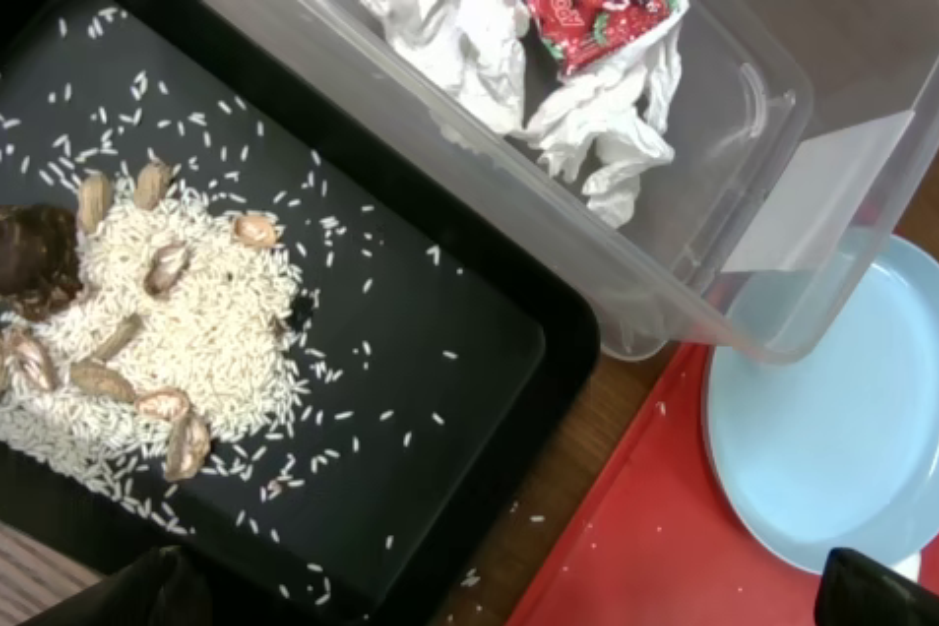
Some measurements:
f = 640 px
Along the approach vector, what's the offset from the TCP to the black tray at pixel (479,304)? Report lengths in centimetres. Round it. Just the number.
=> 21
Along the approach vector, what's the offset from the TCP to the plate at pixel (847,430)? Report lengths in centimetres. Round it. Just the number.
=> 23
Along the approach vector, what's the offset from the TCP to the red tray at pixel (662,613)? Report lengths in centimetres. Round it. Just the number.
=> 16
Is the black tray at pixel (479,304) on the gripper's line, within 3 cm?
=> no
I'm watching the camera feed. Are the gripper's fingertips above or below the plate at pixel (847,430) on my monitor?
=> below
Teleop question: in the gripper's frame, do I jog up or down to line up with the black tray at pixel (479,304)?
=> down
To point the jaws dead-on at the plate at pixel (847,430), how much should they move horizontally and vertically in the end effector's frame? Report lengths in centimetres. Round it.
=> 19 right / 12 down
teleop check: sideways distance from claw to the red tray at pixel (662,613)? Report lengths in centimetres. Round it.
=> 8 right
